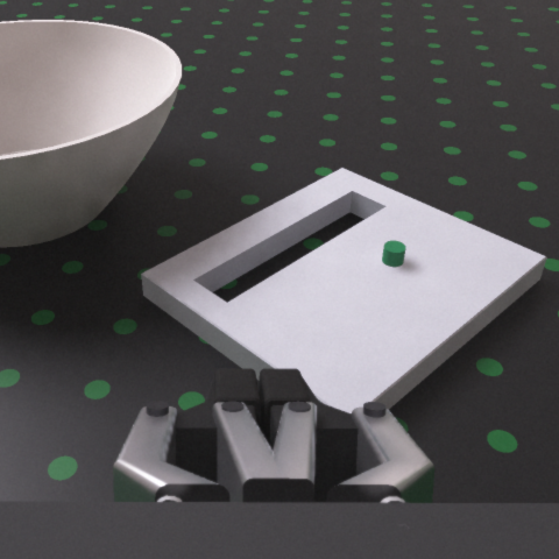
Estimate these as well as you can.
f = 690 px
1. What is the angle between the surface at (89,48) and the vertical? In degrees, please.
Around 25 degrees.
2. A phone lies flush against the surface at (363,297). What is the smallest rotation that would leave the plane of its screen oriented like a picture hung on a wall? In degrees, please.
Around 90 degrees.
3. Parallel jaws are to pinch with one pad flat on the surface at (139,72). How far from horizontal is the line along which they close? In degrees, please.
Around 28 degrees.
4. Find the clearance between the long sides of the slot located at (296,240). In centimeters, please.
Around 1.8 cm.
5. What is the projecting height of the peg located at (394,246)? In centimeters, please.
Around 0.6 cm.
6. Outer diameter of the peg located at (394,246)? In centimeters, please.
Around 0.8 cm.
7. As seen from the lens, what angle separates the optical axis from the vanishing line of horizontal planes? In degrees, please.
Around 37 degrees.
